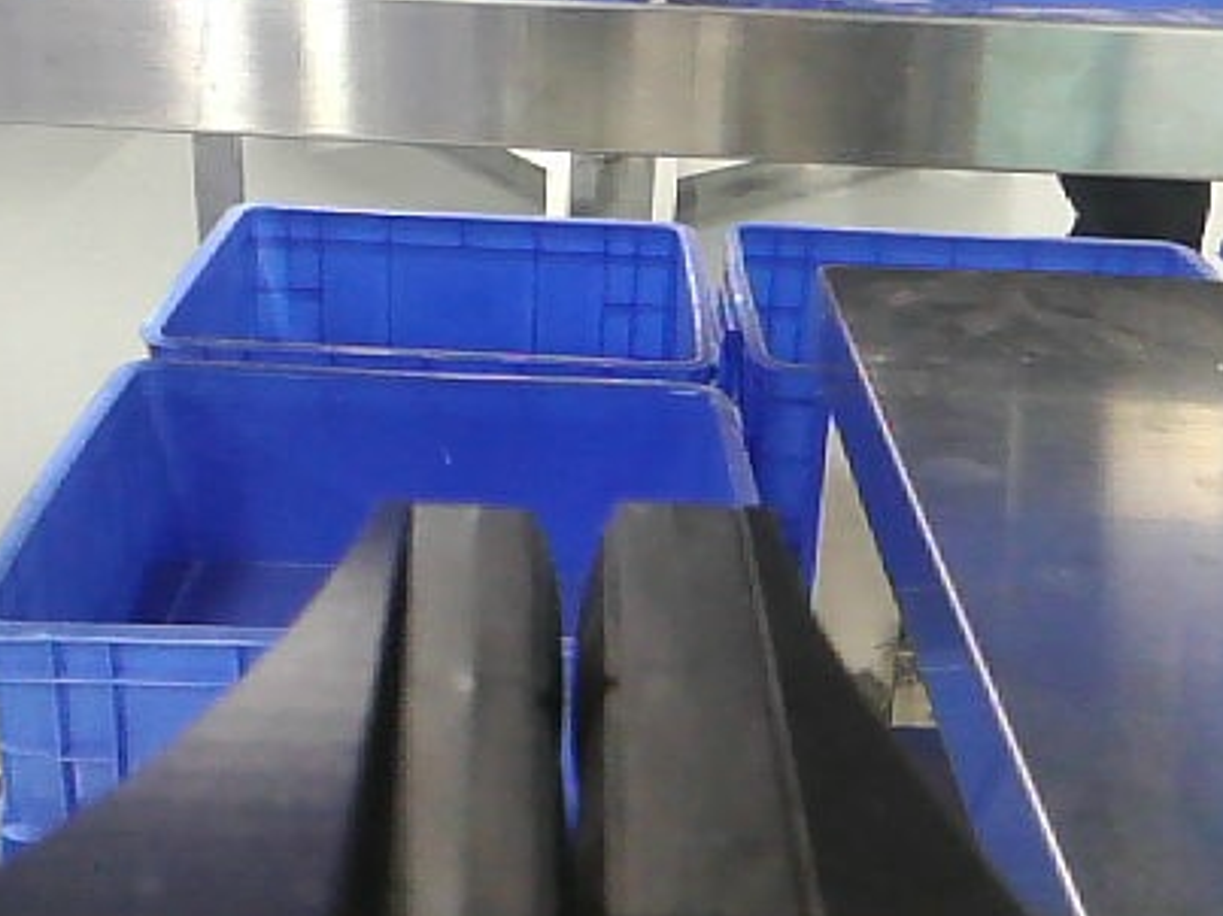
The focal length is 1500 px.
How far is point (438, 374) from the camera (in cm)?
99.2
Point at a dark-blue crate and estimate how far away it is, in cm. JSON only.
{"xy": [775, 265], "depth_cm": 116.4}
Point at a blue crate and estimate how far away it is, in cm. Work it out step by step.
Position in the image: (295, 283)
Endpoints: (179, 281), (716, 304)
Size in the image = √((716 − 179)² + (304 − 281)²) = 537 px
Actual size ≈ 40.1 cm
Depth = focal length × actual size / size in the image = 1500 × 40.1 / 537 = 112.0 cm
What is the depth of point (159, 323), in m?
1.060
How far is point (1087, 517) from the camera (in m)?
0.437
